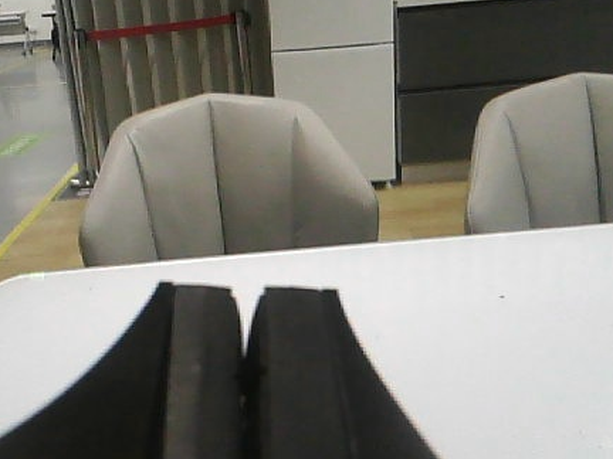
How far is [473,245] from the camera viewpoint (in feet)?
3.13

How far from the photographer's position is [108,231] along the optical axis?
1107mm

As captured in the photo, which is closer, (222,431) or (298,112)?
(222,431)

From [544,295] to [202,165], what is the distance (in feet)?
2.07

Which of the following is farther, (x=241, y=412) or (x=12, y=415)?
(x=12, y=415)

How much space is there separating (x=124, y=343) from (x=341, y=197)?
3.525ft

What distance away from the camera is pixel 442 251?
0.94 m

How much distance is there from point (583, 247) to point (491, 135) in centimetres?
27.9

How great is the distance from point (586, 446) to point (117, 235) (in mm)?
770

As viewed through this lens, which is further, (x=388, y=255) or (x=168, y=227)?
(x=168, y=227)

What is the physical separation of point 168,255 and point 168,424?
3.722 ft

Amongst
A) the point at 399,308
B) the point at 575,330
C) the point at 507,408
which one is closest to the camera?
the point at 507,408

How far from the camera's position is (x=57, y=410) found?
0.08 m

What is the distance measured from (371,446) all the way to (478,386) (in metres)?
0.60

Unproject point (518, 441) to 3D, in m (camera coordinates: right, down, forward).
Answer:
(0.166, 0.166, 0.583)

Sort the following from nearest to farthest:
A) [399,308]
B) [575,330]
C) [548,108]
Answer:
[575,330] < [399,308] < [548,108]

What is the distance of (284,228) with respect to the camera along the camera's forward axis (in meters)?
1.23

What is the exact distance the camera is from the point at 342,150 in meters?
1.20

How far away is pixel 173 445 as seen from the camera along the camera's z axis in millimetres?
79

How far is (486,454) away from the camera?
570mm

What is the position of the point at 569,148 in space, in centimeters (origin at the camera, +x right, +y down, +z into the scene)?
(42.3, -13.4, 116.3)

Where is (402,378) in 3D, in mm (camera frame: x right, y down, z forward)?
(88, 138, 671)

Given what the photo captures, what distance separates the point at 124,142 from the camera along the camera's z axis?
1.17m
